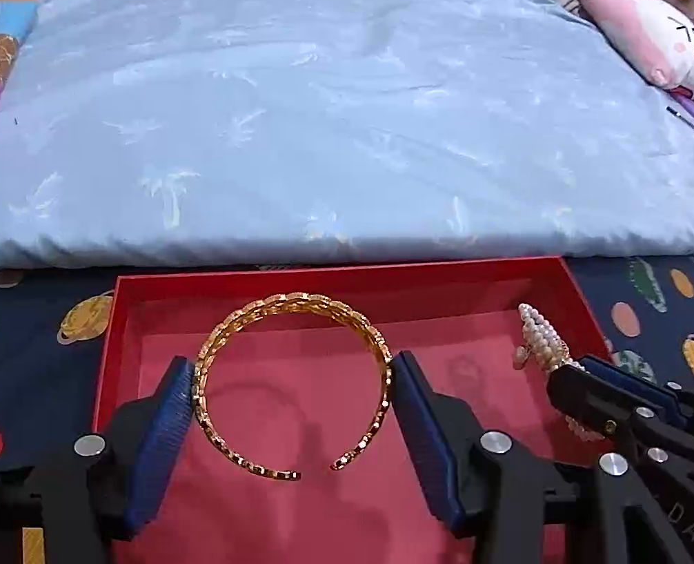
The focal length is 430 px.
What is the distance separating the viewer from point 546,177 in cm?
30.8

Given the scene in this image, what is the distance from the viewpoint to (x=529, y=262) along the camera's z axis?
226 mm

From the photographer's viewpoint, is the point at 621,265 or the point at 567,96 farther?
the point at 567,96

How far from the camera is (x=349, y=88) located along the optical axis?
0.341m

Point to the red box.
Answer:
(336, 282)

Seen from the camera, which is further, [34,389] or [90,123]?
[90,123]

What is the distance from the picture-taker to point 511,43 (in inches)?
21.41

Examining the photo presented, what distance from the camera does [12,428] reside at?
0.520ft

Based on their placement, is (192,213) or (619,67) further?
(619,67)

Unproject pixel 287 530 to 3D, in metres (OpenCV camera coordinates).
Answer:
(-0.023, 0.110, 0.163)

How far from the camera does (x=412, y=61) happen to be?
403 millimetres

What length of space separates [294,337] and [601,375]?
0.497 ft

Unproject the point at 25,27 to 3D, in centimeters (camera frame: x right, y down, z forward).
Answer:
(-39.0, -31.3, 34.1)

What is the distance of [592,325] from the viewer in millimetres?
201

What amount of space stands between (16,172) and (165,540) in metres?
0.246

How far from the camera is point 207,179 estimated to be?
24.2cm

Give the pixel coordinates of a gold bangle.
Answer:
(293, 388)

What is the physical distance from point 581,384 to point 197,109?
30.0cm

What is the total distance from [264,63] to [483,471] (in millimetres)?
375
